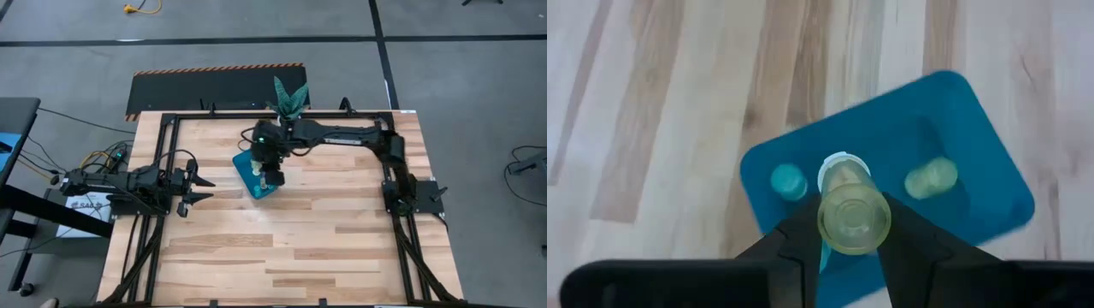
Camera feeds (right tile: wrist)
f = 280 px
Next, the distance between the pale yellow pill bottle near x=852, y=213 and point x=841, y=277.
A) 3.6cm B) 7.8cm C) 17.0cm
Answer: C) 17.0cm
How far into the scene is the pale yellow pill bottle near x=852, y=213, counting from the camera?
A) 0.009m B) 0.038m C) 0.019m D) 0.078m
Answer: D) 0.078m
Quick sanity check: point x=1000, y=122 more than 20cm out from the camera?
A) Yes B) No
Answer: A) Yes
